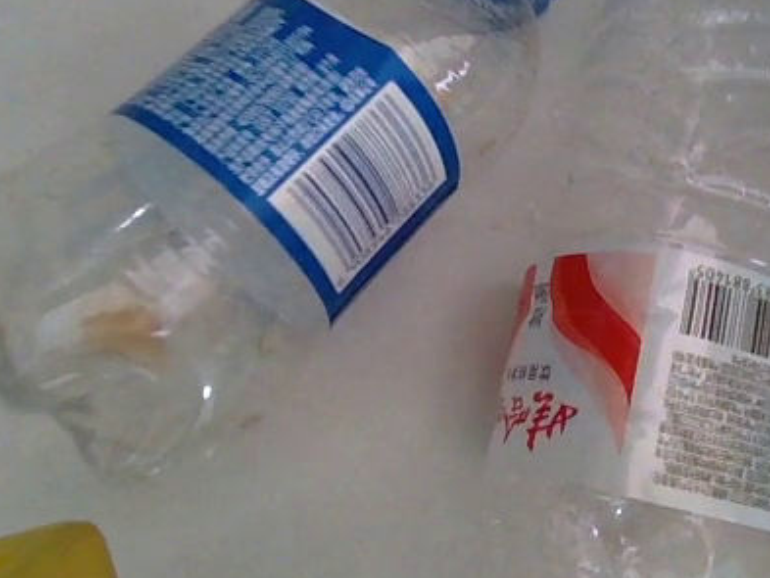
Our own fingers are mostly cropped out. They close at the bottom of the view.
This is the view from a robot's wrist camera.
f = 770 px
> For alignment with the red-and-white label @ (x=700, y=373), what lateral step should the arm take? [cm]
It comes to 4.2 centimeters right.
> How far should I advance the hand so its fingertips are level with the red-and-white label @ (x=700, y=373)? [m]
About 0.054 meters.
